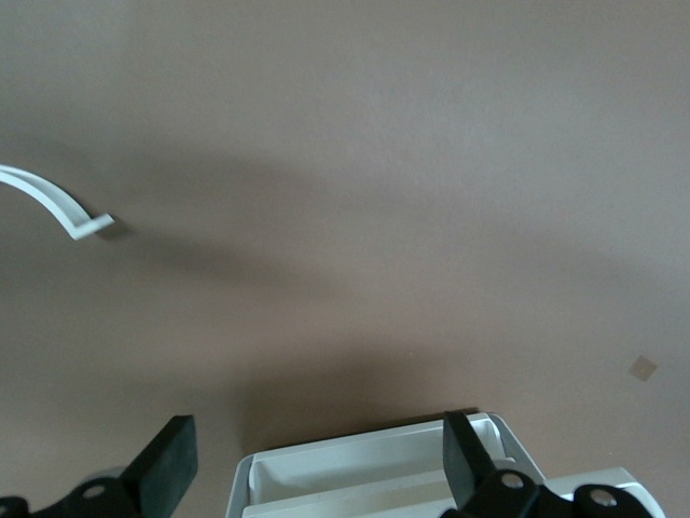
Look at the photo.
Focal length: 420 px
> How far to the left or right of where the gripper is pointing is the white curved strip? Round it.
21 cm left.
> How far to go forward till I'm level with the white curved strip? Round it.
Around 18 cm.
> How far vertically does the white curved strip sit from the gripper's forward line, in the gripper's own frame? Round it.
8 cm up.
